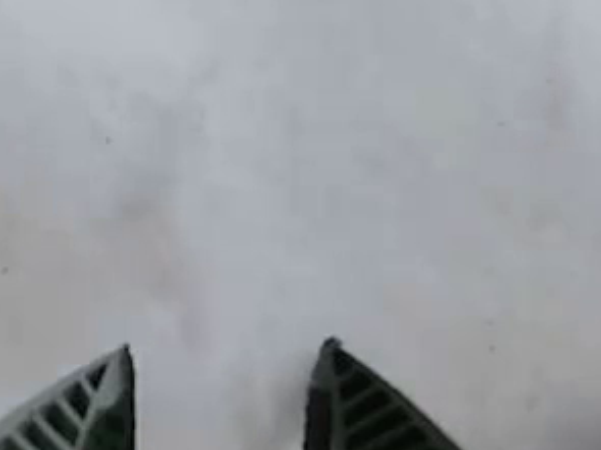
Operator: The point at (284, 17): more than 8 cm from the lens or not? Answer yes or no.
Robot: Yes.
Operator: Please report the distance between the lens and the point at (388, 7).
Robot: 15.3 cm.
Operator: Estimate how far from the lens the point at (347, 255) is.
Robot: 15.4 cm.
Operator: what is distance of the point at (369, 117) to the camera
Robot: 15.3 cm.
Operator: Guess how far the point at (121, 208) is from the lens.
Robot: 14.7 cm.
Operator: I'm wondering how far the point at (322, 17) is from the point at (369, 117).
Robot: 1.8 cm.
